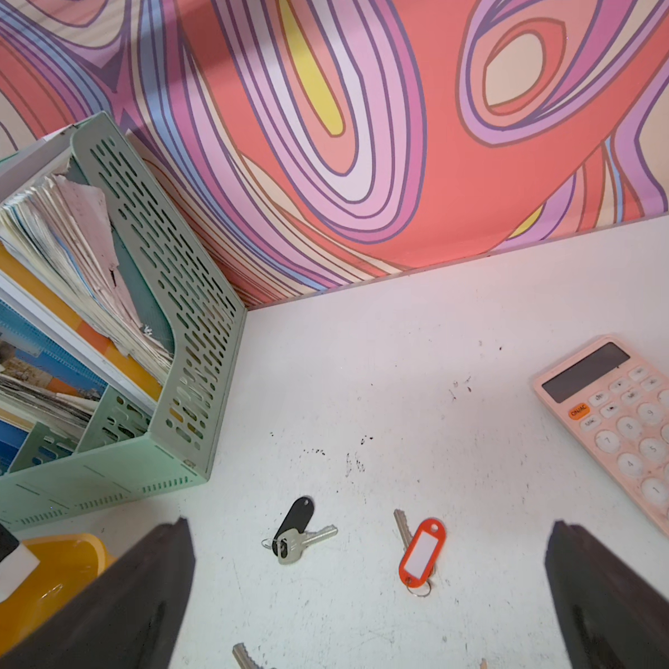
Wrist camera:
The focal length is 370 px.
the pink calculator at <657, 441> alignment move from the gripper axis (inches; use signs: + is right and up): [8.2, -4.0]
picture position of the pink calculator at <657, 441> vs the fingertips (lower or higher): higher
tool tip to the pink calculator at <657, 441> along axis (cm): 15.4
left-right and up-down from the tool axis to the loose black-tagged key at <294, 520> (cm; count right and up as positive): [-7.5, -20.2]
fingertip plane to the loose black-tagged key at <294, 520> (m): 0.169
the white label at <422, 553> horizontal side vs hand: right
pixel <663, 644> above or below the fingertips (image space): below
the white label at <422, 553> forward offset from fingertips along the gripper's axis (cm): 12.5
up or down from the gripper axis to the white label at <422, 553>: down
